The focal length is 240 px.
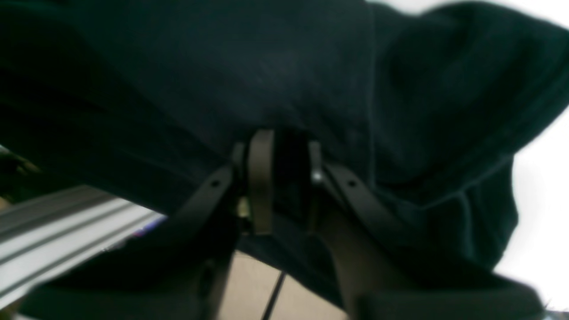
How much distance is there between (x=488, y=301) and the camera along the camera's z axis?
0.040m

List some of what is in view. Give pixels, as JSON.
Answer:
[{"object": "aluminium rail", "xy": [66, 222]}, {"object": "T-shirt", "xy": [222, 66]}]

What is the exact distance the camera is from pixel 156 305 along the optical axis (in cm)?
4.0

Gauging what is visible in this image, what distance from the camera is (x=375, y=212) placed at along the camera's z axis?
7.0 cm
